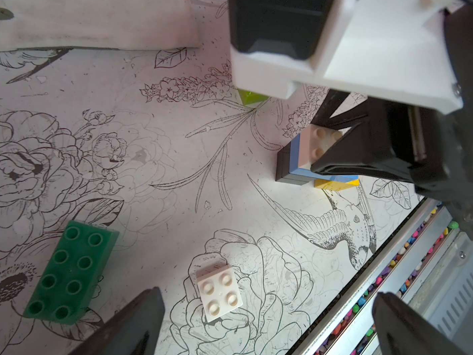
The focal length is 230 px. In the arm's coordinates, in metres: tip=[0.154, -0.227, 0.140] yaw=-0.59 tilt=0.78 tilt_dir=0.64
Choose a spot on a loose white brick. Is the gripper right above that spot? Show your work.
Loose white brick: at (220, 291)
Going straight down, the gripper lands at: (230, 271)
Gap right in the picture ≈ -0.008 m
Gap up in the picture ≈ -0.015 m
Picture right, in the arm's axes = (cos(yaw), sin(yaw)) = (cos(-0.59), sin(-0.59)) = (0.831, -0.556)
Picture up, in the arm's axes = (-sin(yaw), cos(yaw)) = (0.556, 0.831)
Move = gap right × picture right + gap up × picture up = -0.008 × (0.831, -0.556) + (-0.015) × (0.556, 0.831) = (-0.015, -0.008) m
Target = tip + move = (0.154, -0.227) + (-0.015, -0.008) = (0.139, -0.235) m
Distance to move = √((-0.015)² + (-0.008)²) = 0.017 m
Lined up (within 0.02 m)? 0.017 < 0.02, so yes
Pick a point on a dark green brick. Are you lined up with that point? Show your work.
Dark green brick: at (70, 272)
Going straight down, the gripper lands at: (230, 271)
Gap right in the picture ≈ -0.115 m
Gap up in the picture ≈ 0.003 m
Picture right, in the arm's axes = (cos(yaw), sin(yaw)) = (cos(-0.59), sin(-0.59)) = (0.831, -0.556)
Picture up, in the arm's axes = (-sin(yaw), cos(yaw)) = (0.556, 0.831)
Move = gap right × picture right + gap up × picture up = -0.115 × (0.831, -0.556) + 0.003 × (0.556, 0.831) = (-0.094, 0.066) m
Target = tip + move = (0.154, -0.227) + (-0.094, 0.066) = (0.060, -0.161) m
Distance to move = √((-0.094)² + 0.066²) = 0.115 m
Lined up (within 0.02 m)? 0.115 ≥ 0.02, so no
